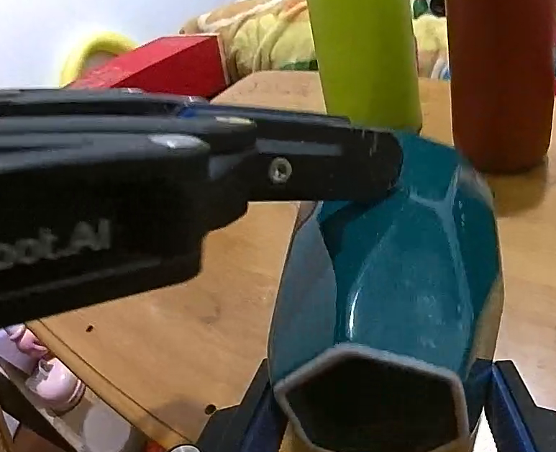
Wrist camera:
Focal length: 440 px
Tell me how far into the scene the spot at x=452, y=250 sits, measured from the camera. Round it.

About 9 cm from the camera.

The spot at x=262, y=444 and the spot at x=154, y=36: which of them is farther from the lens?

The farther one is the spot at x=154, y=36.

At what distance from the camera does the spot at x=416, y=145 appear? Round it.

About 12 cm.

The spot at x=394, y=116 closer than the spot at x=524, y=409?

No.

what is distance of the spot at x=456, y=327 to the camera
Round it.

About 8 cm.

